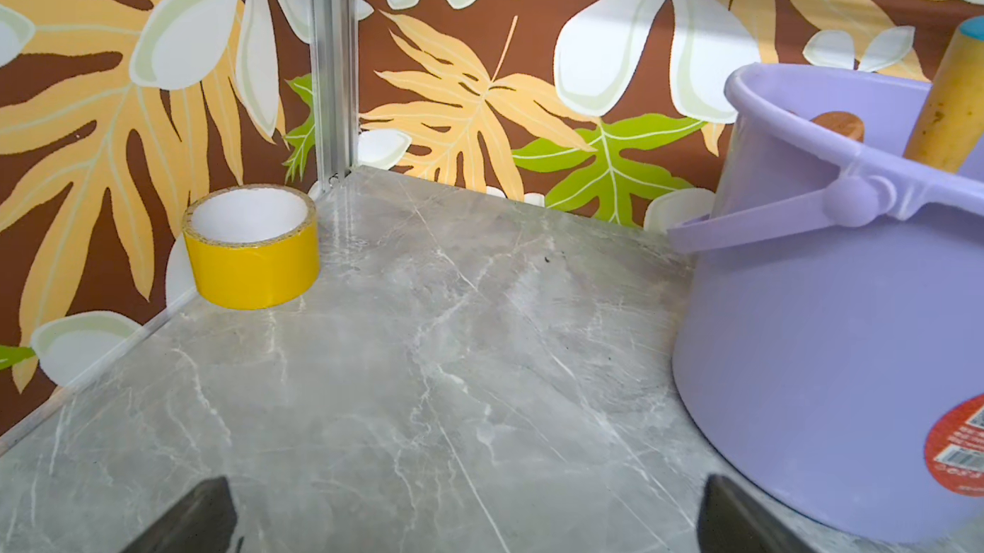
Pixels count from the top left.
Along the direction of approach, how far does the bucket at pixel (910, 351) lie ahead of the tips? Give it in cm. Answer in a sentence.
The approach depth from the fingertips to the bucket at pixel (910, 351) is about 8.0 centimetres.
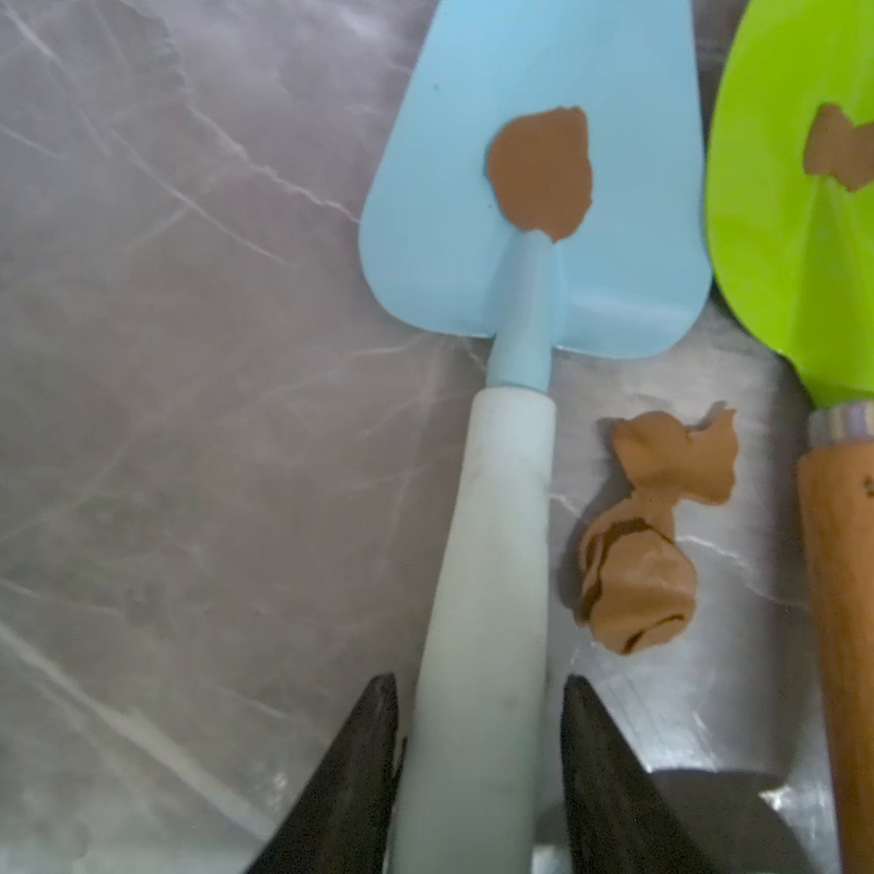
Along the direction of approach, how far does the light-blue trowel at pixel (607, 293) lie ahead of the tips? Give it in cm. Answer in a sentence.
The approach depth from the fingertips to the light-blue trowel at pixel (607, 293) is about 4.4 centimetres.
